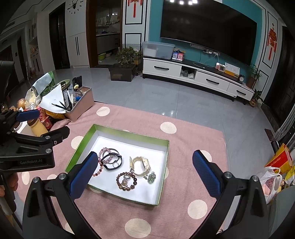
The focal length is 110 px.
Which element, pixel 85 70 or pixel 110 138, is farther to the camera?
pixel 85 70

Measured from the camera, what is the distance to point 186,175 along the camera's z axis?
0.332 meters

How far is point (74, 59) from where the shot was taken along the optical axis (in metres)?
2.228

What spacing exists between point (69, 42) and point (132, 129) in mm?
3117

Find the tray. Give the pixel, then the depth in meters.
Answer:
(129, 134), 0.373 meters

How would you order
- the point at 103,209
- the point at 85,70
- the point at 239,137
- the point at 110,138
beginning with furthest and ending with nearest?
the point at 85,70 → the point at 239,137 → the point at 110,138 → the point at 103,209

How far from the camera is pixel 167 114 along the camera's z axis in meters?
1.247

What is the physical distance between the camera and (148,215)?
0.237 m

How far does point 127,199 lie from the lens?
221 mm

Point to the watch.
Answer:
[141,165]

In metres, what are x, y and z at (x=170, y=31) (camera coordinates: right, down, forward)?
(0.382, -1.399, 1.377)

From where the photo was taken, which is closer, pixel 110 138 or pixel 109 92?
pixel 110 138

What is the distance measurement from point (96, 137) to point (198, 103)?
4.600 ft

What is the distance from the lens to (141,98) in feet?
4.677

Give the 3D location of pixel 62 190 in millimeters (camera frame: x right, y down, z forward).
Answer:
(-55, 47, 49)

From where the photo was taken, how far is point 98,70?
7.044 ft

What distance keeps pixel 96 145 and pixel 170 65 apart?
1.571 metres

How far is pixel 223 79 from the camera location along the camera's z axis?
139.0 cm

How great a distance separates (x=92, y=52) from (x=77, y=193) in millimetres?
2892
